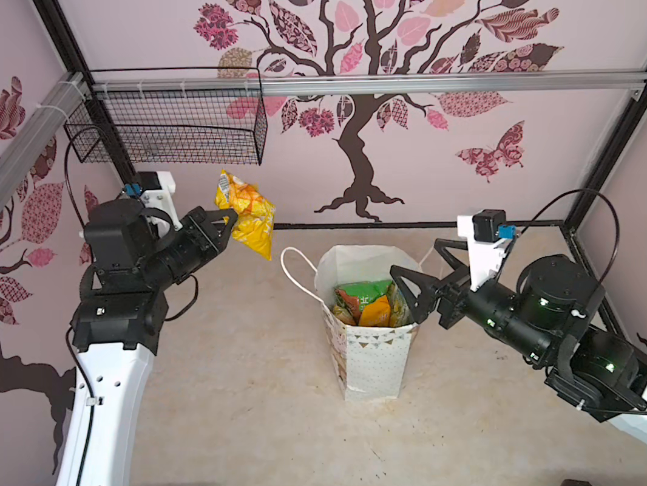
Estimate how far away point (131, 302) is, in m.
0.48
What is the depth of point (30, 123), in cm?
78.1
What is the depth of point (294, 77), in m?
0.95
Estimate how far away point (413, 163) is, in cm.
115.0
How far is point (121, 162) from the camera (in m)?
1.07
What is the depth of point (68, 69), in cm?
88.9
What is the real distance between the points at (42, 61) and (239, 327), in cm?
65.3
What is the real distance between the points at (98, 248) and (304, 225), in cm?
83.1
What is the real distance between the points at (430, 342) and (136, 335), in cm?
69.6
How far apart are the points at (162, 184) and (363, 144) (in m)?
0.61
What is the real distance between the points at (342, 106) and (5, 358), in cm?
81.8
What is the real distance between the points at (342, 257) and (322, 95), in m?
0.39
